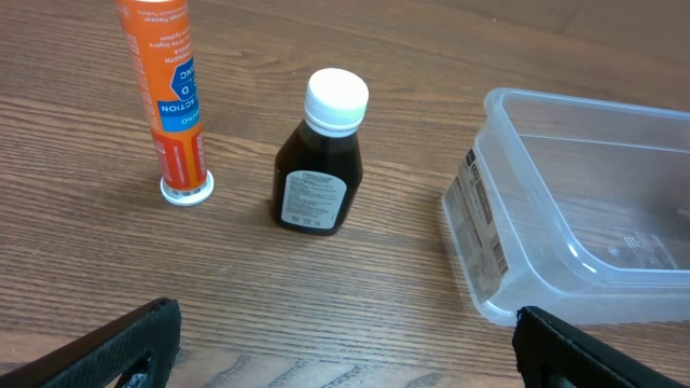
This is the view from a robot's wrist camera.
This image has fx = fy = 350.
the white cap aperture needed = 1.1 in
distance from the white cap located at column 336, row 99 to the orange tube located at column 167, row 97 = 3.3 in
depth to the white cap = 6.3 in
